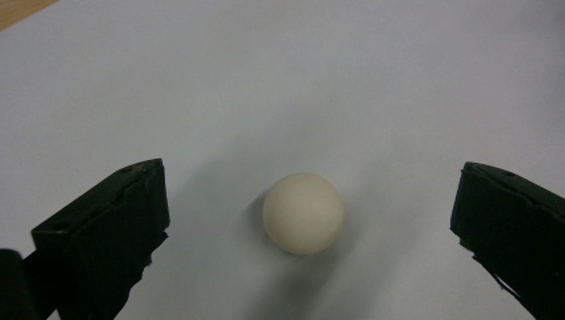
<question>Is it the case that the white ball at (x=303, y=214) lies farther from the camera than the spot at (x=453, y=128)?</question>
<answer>nope</answer>
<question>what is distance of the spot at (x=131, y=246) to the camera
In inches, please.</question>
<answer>about 2.8 in</answer>
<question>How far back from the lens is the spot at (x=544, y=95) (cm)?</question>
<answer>about 20.1 cm</answer>
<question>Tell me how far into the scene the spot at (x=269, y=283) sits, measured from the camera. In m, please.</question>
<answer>about 0.149 m</answer>
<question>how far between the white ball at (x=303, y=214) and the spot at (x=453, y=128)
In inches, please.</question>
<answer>about 5.0 in</answer>
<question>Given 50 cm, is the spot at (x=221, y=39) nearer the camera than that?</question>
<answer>yep</answer>
